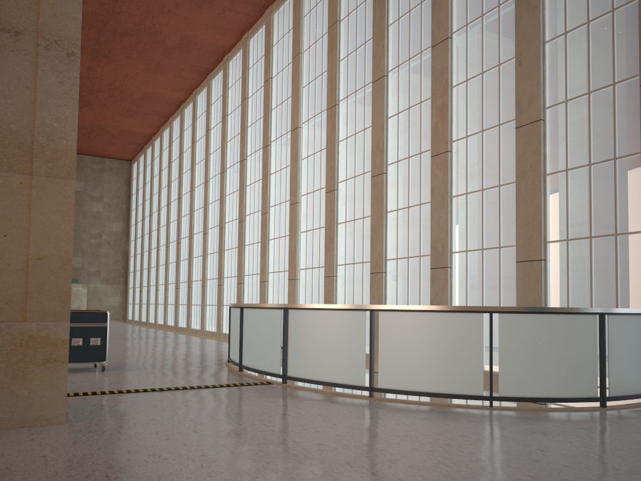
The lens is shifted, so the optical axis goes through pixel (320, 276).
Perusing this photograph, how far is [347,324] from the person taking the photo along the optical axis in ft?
35.7

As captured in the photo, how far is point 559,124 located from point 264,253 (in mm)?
17360

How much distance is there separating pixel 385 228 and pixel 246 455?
1396 cm

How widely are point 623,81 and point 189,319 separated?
32.4 metres

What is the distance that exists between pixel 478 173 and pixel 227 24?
830 inches

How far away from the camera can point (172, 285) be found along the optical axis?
145 ft

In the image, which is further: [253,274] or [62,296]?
[253,274]

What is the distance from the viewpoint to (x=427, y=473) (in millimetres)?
5789

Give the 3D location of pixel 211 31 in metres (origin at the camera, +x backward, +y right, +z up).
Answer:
(-31.63, -6.20, 14.03)

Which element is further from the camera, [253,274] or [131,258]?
[131,258]

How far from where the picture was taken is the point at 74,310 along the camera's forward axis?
13.7 meters

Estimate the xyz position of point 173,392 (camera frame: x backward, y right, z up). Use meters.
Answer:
(-10.86, -2.88, -2.26)

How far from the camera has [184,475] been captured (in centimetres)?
558

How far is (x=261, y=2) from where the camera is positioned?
28610 mm

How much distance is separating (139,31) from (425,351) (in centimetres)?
2934

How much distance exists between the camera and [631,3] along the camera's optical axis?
39.4 ft

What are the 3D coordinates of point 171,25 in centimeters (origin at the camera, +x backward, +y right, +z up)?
(-3106, -837, 1410)

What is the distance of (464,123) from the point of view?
643 inches

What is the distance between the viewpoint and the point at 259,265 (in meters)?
29.2

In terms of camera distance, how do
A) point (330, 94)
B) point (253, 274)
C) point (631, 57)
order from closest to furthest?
point (631, 57) < point (330, 94) < point (253, 274)

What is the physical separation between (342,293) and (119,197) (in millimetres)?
45417

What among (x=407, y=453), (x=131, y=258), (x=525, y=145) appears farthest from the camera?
(x=131, y=258)

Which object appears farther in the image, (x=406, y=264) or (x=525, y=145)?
(x=406, y=264)
